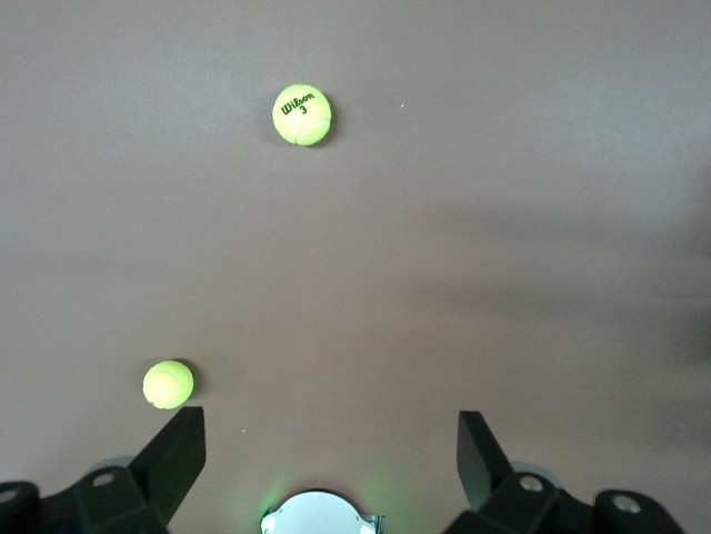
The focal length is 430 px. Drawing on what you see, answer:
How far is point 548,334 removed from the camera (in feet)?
2.02

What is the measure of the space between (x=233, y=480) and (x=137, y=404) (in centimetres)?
19.8

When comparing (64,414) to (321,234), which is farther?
(64,414)

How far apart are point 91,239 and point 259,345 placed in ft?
0.91

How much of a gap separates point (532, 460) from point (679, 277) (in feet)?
1.13

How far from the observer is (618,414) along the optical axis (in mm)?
645

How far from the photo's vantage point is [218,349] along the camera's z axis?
0.64m

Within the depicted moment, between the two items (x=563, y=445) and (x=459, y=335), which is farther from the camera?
(x=563, y=445)

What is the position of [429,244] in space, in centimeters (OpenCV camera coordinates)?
(9.6, -3.7, 58.6)

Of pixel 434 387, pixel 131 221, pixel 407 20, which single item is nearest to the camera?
pixel 407 20

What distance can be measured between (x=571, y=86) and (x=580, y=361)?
0.38 meters

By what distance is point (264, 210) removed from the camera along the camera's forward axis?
582mm

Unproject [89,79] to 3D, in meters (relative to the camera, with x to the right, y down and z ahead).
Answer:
(-0.344, -0.245, 0.544)

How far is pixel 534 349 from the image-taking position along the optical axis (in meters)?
0.62

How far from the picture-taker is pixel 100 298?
625mm

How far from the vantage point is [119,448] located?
0.69m

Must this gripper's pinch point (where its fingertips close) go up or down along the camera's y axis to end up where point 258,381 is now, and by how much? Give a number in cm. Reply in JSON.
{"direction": "down", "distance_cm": 10.3}

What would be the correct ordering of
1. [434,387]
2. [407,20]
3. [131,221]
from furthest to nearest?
[434,387] → [131,221] → [407,20]

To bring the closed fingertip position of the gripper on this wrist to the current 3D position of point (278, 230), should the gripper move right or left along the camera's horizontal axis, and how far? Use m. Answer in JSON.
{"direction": "left", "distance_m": 0.100}

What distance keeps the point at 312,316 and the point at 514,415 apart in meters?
0.34

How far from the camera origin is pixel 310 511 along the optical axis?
67.1cm

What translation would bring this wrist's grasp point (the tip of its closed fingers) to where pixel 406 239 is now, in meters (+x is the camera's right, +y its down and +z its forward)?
(0.074, -0.106, 0.421)

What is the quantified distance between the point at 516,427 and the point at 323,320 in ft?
1.11

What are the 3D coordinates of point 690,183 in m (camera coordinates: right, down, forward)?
(0.429, -0.115, 0.552)

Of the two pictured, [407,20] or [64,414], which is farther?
[64,414]

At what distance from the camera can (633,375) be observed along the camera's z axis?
626mm

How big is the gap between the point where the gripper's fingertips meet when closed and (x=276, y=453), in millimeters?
582
